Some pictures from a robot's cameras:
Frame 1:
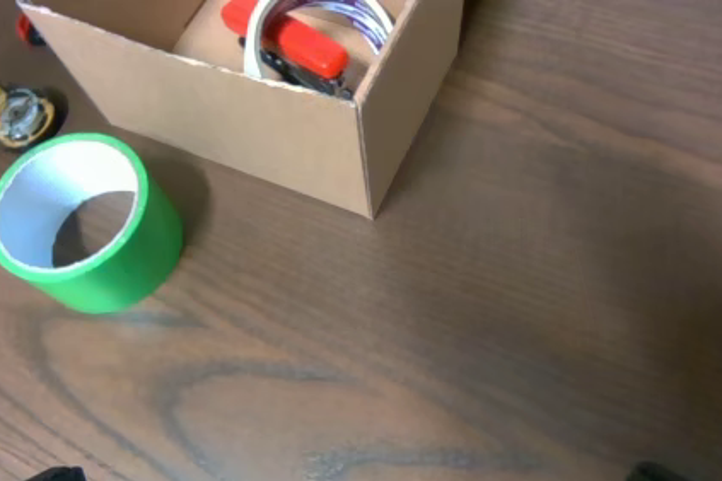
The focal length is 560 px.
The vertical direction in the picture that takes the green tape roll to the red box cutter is up.
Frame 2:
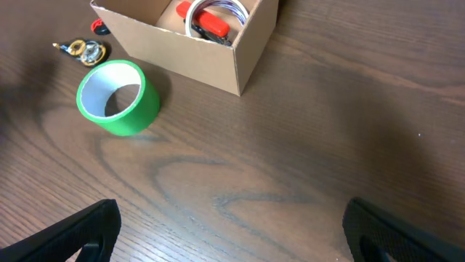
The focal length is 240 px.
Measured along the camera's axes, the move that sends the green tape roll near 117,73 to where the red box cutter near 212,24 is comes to 0.131 metres to the right, 0.067 metres up and 0.001 metres back.
